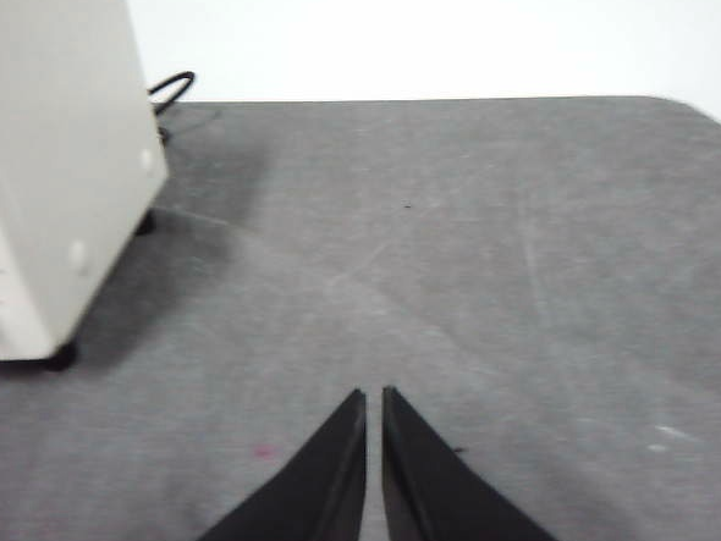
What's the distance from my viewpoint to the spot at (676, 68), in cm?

About 66.2 cm.

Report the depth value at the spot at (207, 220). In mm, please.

About 430 mm.

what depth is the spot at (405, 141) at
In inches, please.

About 22.4 in.

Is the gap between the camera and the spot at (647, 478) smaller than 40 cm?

Yep.

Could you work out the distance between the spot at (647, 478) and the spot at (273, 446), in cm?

About 16.5 cm.

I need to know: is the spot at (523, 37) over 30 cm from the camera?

Yep.

